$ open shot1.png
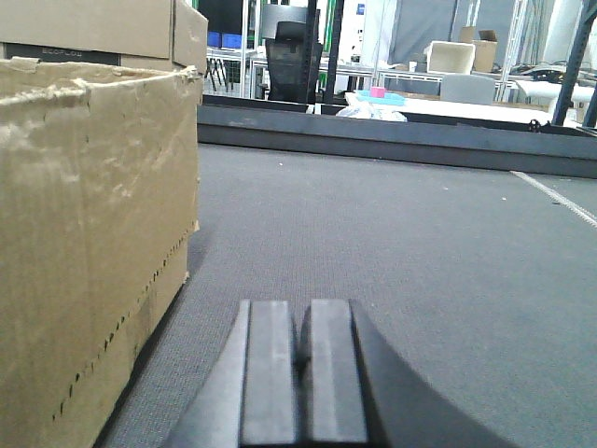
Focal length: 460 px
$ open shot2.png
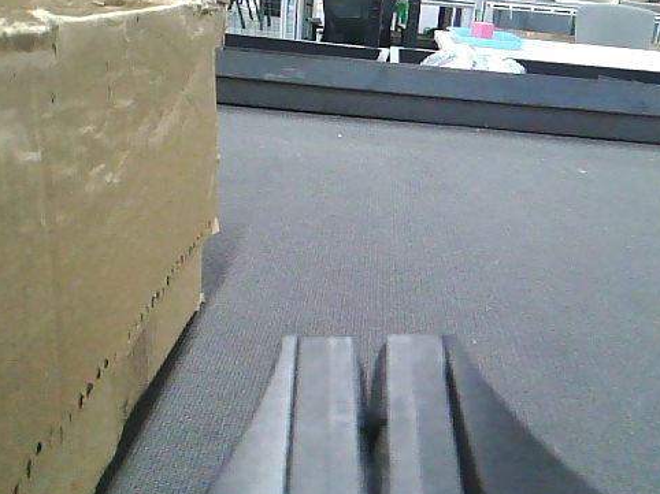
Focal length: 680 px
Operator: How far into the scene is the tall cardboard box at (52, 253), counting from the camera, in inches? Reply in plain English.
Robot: The depth of the tall cardboard box at (52, 253) is 8.1 inches.
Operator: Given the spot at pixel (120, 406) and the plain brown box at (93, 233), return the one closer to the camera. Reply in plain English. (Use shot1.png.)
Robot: From the camera's viewpoint, the closer of the spot at pixel (120, 406) and the plain brown box at (93, 233) is the plain brown box at (93, 233).
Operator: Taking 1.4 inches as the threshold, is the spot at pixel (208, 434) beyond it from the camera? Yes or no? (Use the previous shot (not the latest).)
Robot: Yes.
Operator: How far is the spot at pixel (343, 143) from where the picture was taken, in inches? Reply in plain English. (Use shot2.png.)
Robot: The scene depth at the spot at pixel (343, 143) is 34.8 inches.
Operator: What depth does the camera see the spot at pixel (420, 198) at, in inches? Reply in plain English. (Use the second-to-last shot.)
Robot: From the look of it, the spot at pixel (420, 198) is 30.0 inches from the camera.
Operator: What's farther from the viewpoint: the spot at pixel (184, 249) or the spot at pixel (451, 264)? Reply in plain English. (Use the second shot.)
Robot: Comparing the spot at pixel (184, 249) with the spot at pixel (451, 264), the object at greater depth is the spot at pixel (451, 264).
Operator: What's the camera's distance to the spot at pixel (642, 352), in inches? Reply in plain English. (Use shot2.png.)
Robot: From the look of it, the spot at pixel (642, 352) is 17.3 inches from the camera.
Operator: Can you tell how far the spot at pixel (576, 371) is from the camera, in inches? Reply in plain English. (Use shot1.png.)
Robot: In camera coordinates, the spot at pixel (576, 371) has a depth of 14.4 inches.
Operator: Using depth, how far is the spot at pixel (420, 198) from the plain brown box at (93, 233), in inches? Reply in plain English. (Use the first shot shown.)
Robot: distance from the spot at pixel (420, 198) to the plain brown box at (93, 233) is roughly 24.9 inches
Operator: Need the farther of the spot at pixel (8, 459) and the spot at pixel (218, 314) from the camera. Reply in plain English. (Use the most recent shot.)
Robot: Comparing how far the spot at pixel (8, 459) and the spot at pixel (218, 314) are from the camera, the farther is the spot at pixel (218, 314).
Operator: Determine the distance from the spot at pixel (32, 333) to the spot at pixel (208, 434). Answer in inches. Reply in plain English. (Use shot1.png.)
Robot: The actual distance between the spot at pixel (32, 333) and the spot at pixel (208, 434) is close to 6.3 inches.
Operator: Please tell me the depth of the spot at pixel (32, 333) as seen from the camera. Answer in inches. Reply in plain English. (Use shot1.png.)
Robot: The depth of the spot at pixel (32, 333) is 7.6 inches.
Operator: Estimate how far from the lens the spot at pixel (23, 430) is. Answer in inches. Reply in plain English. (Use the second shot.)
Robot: The camera is separated from the spot at pixel (23, 430) by 8.2 inches.
